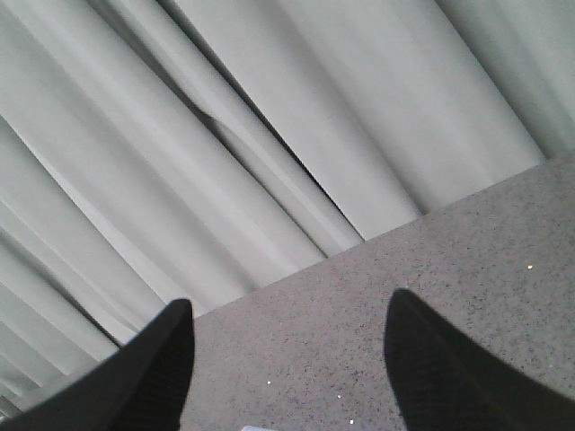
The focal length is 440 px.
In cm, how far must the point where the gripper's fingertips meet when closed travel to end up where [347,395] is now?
36.5

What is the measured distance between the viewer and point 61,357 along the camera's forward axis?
110.7cm

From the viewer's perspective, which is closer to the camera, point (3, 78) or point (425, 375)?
point (425, 375)

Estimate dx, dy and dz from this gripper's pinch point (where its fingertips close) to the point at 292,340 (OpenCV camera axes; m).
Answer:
(0.001, 0.149, 0.474)

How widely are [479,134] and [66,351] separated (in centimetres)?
105.2

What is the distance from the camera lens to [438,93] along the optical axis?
534 mm

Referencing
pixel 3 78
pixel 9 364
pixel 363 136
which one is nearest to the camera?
pixel 363 136

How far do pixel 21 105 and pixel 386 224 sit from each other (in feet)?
1.948

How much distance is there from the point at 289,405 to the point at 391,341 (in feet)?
1.394

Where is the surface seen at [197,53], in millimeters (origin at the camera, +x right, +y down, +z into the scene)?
(-128, -209, 605)

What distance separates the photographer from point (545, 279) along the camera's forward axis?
395 mm

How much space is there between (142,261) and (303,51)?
0.500 meters

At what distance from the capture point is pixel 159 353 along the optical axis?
0.280 ft

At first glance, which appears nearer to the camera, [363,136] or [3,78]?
[363,136]

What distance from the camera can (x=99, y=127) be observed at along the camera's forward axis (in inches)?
28.26

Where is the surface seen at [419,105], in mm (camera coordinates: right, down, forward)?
(163, -128, 560)

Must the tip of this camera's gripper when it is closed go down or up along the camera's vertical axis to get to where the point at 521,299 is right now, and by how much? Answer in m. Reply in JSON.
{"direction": "down", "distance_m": 0.051}

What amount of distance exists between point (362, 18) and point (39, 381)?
4.061ft

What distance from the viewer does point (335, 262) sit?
0.684m

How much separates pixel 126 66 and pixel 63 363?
2.739ft

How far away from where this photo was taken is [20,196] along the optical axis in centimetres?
78.6

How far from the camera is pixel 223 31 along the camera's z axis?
1.842 ft

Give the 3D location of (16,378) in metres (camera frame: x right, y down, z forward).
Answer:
(-0.759, 0.477, 1.224)

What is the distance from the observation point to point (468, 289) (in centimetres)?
44.8

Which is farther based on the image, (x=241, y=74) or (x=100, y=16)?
(x=100, y=16)

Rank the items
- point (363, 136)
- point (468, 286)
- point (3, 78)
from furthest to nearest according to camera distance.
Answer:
point (3, 78), point (363, 136), point (468, 286)

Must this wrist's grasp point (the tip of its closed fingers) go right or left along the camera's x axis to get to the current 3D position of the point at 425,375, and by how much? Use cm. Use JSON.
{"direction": "right", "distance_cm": 2.6}
